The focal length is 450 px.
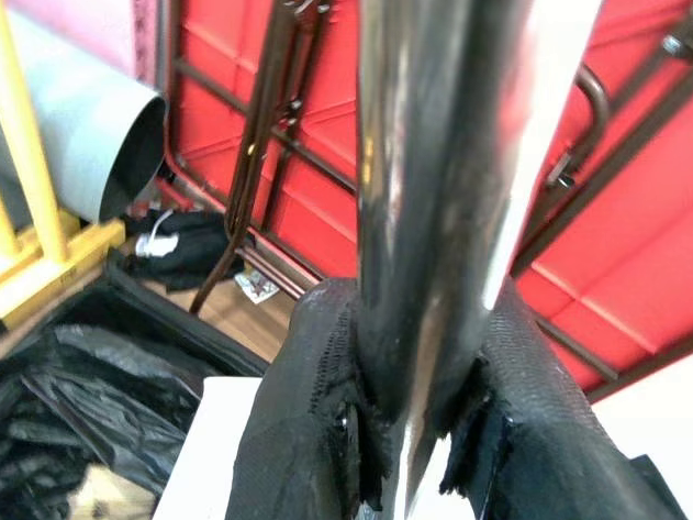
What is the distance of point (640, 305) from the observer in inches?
21.05

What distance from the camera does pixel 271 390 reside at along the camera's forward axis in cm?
6.4

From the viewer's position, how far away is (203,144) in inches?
32.06

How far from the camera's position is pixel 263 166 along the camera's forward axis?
0.734 meters

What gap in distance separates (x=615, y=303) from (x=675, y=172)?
178 millimetres

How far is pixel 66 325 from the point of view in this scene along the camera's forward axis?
0.559 meters

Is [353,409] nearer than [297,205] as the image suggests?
Yes

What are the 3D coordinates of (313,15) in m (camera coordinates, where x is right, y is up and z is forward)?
(-0.040, 0.291, 0.529)

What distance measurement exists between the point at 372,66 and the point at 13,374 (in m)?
0.614

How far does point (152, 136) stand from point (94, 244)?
9.75 inches

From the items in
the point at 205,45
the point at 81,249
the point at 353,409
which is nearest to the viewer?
the point at 353,409

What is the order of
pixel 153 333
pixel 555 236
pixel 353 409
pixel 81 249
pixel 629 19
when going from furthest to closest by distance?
pixel 81 249 → pixel 153 333 → pixel 555 236 → pixel 629 19 → pixel 353 409

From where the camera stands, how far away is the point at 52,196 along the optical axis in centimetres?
74.4

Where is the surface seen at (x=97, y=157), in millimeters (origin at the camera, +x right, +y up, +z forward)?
(-399, 164, 713)

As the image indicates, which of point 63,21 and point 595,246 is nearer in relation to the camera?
point 595,246

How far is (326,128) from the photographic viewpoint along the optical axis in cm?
64.3

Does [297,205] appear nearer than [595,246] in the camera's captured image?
No

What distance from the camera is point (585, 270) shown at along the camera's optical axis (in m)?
0.548

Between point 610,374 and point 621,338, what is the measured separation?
0.197 feet

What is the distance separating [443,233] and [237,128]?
74.3 cm

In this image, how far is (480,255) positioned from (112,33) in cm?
92.1

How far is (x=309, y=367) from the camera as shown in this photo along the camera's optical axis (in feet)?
0.211

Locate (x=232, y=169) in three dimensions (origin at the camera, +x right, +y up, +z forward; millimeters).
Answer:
(-207, 163, 807)
